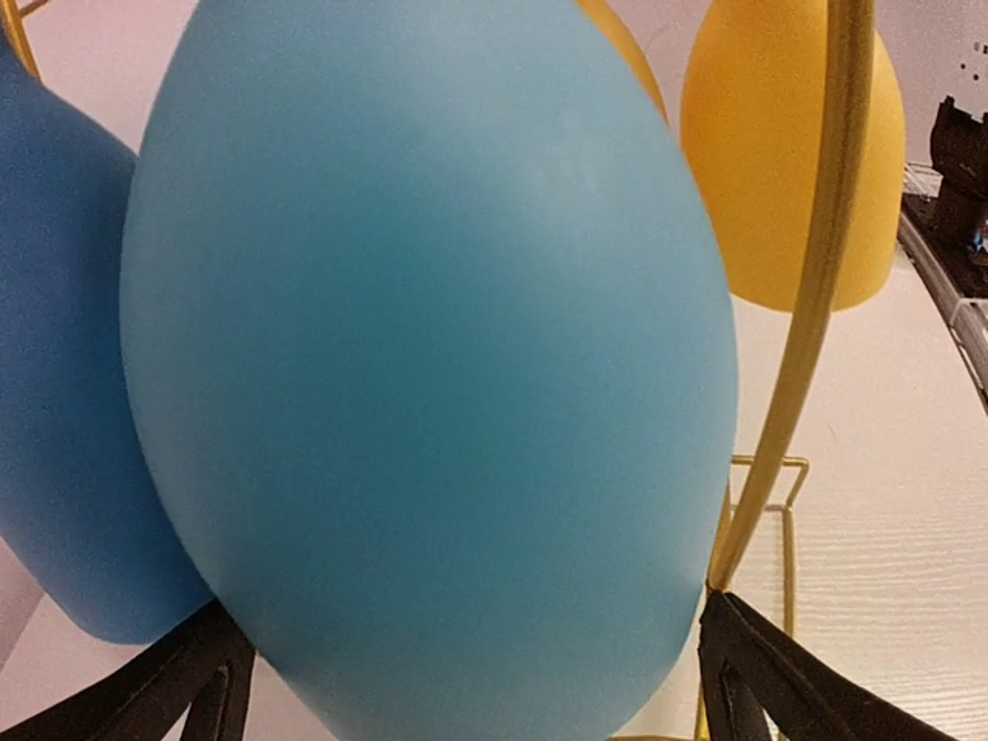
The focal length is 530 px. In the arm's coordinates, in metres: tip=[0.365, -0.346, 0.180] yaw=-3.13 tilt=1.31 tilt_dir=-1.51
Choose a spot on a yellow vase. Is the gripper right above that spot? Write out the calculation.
Yellow vase: at (752, 91)
Where the gripper would land: below the picture
Error right in the picture ≈ 0.089 m
Error up in the picture ≈ 0.104 m
Picture right, in the arm's axes = (cos(yaw), sin(yaw)) = (cos(-3.13), sin(-3.13)) = (-1.000, -0.012)
Picture up, in the arm's axes = (-sin(yaw), cos(yaw)) = (0.012, -1.000)
Move = error right × picture right + error up × picture up = 0.089 × (-1.000, -0.012) + 0.104 × (0.012, -1.000) = (-0.088, -0.105) m
New position = tip + move = (0.365, -0.346) + (-0.088, -0.105) = (0.277, -0.451) m
Distance to move = √((-0.088)² + (-0.105)²) = 0.137 m
Lined up (within 0.02 m)? 0.137 ≥ 0.02, so no
